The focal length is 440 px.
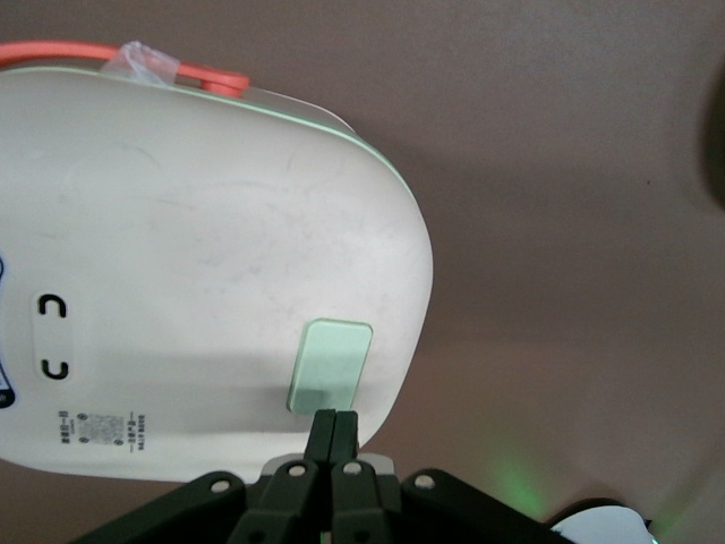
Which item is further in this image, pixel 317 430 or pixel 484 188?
pixel 484 188

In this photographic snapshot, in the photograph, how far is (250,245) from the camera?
5.53 inches

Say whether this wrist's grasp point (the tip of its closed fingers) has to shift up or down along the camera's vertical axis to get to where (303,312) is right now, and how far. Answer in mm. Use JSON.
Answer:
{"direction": "up", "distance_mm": 40}

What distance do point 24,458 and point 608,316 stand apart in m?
0.436

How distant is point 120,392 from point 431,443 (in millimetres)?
360

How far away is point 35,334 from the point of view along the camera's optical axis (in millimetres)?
142

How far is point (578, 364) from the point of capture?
43.1 cm

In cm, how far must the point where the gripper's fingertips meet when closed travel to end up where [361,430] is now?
3.5

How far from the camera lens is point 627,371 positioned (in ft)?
1.455

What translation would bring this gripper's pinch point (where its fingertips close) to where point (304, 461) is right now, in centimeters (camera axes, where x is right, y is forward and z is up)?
(-0.7, -4.1, 0.4)

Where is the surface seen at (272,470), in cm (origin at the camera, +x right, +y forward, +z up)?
(-2.5, 11.4, -5.2)

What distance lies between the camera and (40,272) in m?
0.134

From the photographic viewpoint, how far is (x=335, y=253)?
146mm

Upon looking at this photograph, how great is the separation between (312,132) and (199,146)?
3.6 cm

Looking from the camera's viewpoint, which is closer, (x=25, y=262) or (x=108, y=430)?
(x=25, y=262)

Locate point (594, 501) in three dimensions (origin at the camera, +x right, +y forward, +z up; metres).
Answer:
(0.279, 0.533, -0.282)

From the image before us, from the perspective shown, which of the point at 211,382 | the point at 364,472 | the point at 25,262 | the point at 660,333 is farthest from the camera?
the point at 660,333

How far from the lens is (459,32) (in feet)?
0.945

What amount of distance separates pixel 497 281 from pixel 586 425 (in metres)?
0.224

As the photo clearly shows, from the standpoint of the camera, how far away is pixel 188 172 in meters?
0.132

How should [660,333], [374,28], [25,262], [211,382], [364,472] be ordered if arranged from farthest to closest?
[660,333]
[374,28]
[211,382]
[25,262]
[364,472]

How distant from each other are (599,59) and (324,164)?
0.271m

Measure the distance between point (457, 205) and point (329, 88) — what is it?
0.423 ft

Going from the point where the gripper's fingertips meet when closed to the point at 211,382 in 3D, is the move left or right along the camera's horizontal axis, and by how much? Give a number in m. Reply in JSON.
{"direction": "left", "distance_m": 0.047}

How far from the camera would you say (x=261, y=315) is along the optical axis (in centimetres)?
15.0

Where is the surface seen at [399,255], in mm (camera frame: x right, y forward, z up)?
(11, 154, 6)

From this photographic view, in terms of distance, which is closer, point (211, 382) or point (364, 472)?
point (364, 472)
